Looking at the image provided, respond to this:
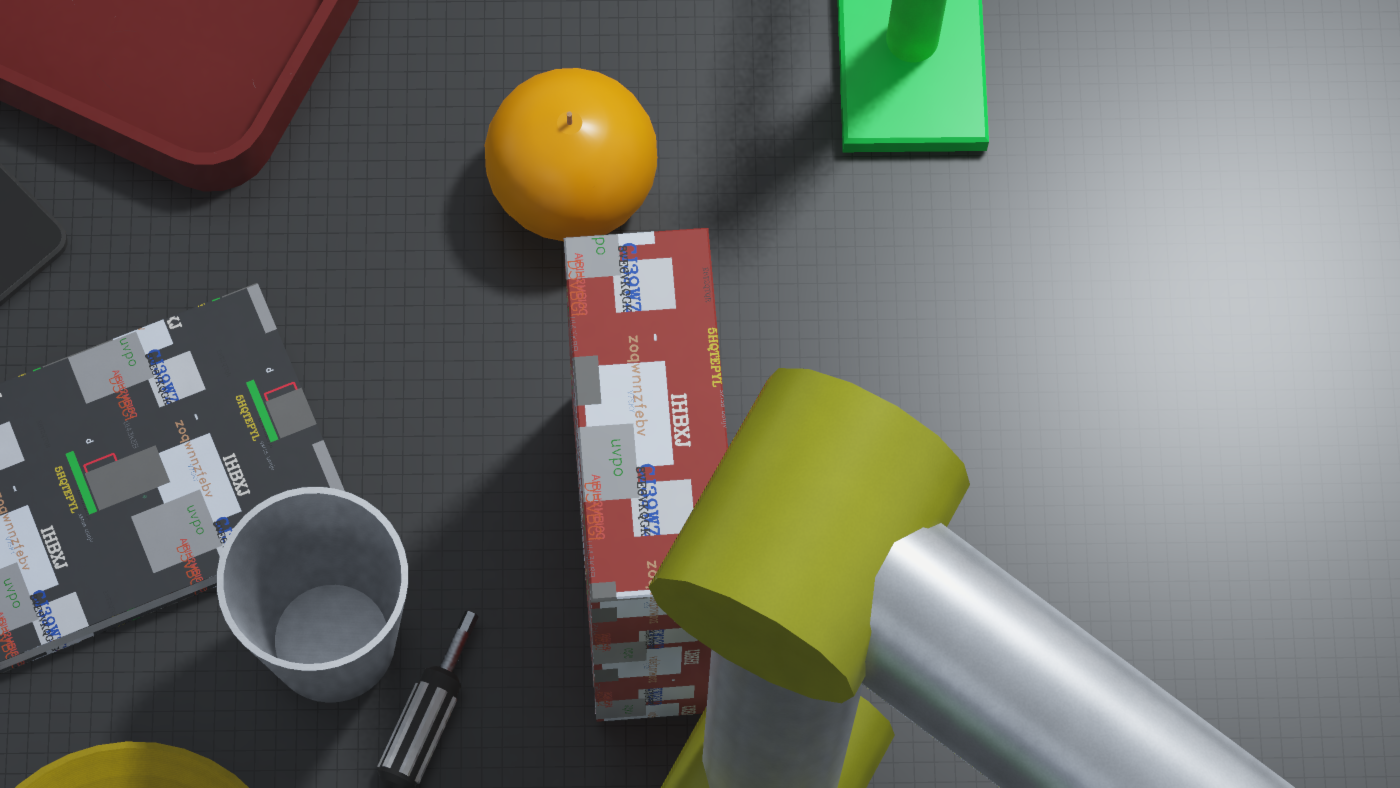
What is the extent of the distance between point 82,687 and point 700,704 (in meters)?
0.291

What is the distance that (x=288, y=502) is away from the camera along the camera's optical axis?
5.116 ft

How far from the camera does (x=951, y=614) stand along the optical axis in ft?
3.650

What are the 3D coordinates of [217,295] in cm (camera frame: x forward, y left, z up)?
(170.0, 23.6, 4.8)

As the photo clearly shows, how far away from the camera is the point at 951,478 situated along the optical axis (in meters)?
1.131

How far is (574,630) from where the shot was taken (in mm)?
1647

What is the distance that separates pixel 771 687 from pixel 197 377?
1.737 feet

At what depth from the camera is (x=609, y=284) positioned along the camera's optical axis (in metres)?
1.483

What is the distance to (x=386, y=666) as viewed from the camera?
1.625 metres

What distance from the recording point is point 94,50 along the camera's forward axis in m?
1.739

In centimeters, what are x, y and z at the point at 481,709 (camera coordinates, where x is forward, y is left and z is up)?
(163.4, 10.3, -14.8)

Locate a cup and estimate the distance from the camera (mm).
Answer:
(316, 590), 1647 mm

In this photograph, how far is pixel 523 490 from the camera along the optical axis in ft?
5.478

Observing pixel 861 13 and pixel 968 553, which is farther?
pixel 861 13

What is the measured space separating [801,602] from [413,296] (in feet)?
2.091

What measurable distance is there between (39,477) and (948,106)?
478 millimetres

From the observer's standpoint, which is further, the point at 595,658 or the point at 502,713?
the point at 502,713

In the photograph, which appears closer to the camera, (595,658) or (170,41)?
(595,658)
